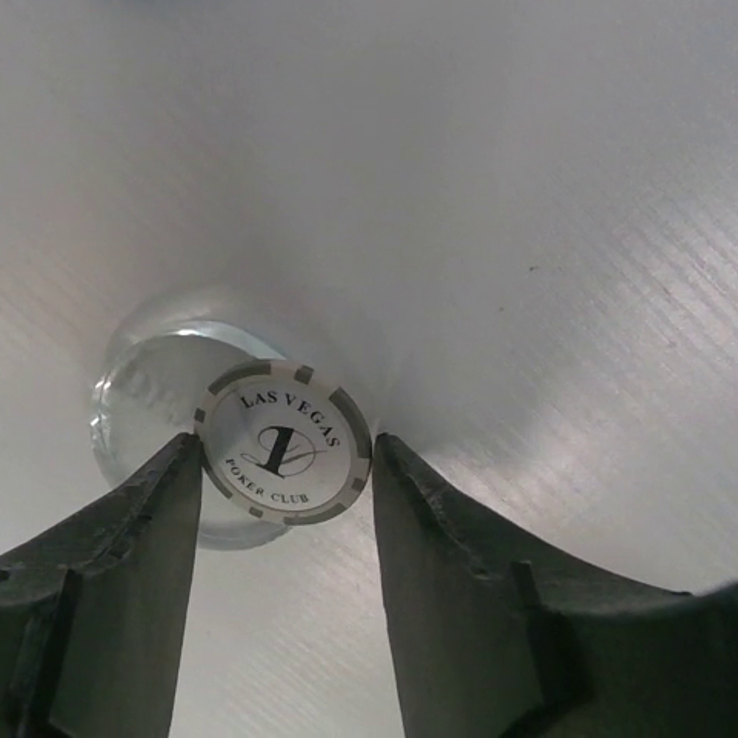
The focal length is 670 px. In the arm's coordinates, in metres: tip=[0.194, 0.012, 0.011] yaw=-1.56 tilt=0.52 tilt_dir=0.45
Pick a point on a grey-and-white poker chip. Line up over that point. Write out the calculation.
Grey-and-white poker chip: at (282, 429)
Spot straight below the gripper: (287, 444)
Offset right in the image ≈ -0.001 m
Offset up in the image ≈ 0.006 m
Image right, in the arm's axes = (cos(yaw), sin(yaw)) = (cos(-1.56), sin(-1.56)) = (0.011, -1.000)
Image up, in the arm's axes = (-sin(yaw), cos(yaw)) = (1.000, 0.011)
Move = offset right · image right + offset up · image up = -0.001 · (0.011, -1.000) + 0.006 · (1.000, 0.011) = (0.006, 0.001) m
Target = tip + move = (0.194, 0.012) + (0.006, 0.001) = (0.200, 0.013) m
Distance to move = √(0.006² + 0.001²) = 0.006 m
Lined up before the move (within 0.02 m)? 0.006 < 0.02, so yes
